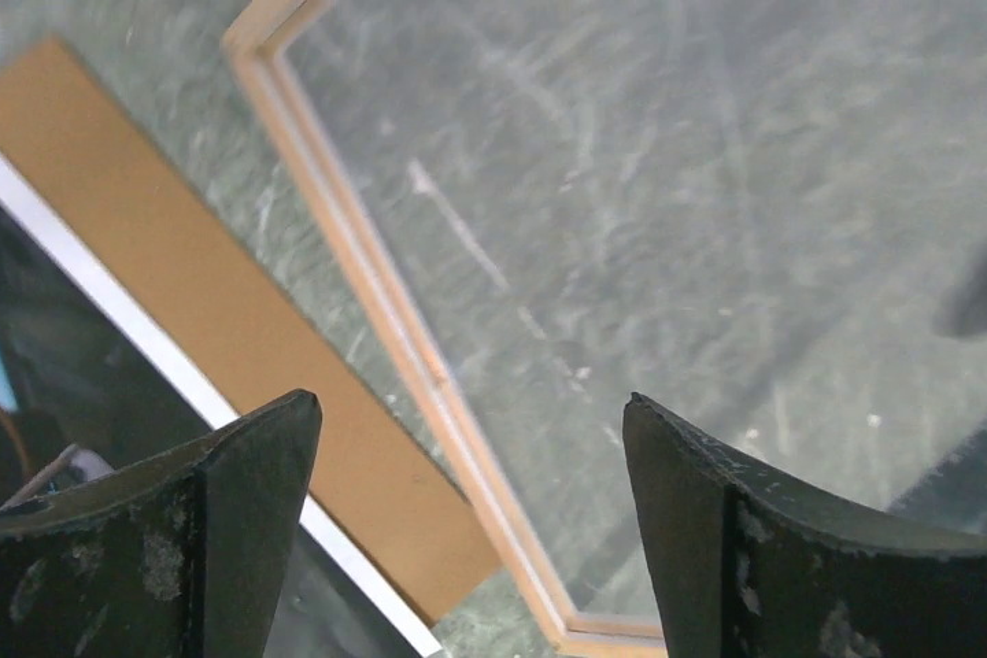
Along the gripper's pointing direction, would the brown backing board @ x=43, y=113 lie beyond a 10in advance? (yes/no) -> No.
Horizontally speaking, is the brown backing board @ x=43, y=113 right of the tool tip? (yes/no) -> No.
